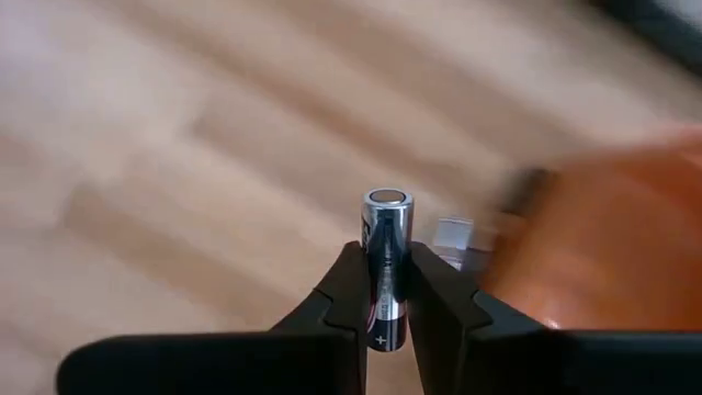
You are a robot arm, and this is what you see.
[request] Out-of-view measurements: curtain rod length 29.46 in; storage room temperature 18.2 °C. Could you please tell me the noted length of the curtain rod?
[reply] The noted length of the curtain rod is 29.46 in.
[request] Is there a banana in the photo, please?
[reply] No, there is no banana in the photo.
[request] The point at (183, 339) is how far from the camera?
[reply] 35 millimetres
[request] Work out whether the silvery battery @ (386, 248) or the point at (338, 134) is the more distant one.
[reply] the point at (338, 134)
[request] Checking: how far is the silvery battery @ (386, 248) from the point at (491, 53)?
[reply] 176 millimetres
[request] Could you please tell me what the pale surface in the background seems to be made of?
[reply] Wood or wood laminate
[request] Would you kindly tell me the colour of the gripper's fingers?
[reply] The gripper's fingers are black.
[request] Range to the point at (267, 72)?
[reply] 211 millimetres
